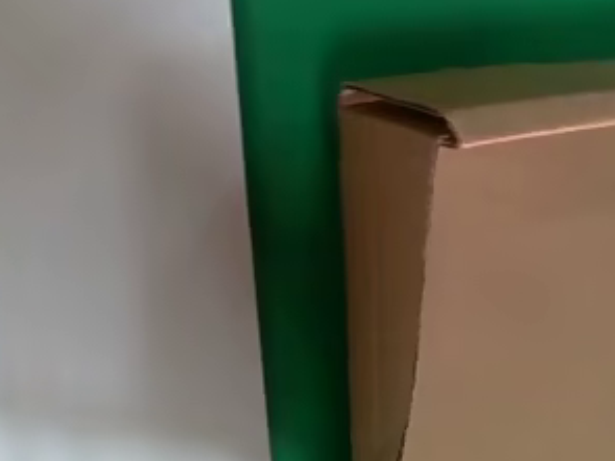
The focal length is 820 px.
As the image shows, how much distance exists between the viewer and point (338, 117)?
0.169 metres

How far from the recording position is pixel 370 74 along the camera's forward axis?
17.2cm

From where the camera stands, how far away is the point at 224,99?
160 millimetres

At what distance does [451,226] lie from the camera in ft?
0.646

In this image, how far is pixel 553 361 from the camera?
0.220 m

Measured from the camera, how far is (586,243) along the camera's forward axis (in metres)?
0.214

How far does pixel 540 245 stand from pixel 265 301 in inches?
3.02

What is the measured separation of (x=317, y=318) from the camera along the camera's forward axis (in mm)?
183

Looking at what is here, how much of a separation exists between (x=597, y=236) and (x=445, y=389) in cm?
5.7

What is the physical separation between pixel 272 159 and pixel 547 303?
0.091 m

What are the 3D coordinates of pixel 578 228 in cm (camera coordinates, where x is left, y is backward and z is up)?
(-7.1, -21.2, 0.1)

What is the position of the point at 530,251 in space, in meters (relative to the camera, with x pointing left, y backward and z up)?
(-0.057, -0.208, -0.005)

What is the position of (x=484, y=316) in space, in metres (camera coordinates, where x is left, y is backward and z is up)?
(-0.045, -0.207, -0.022)

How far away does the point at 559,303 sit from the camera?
21.6cm

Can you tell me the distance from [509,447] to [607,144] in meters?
0.085

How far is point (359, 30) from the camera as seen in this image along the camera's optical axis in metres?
0.168
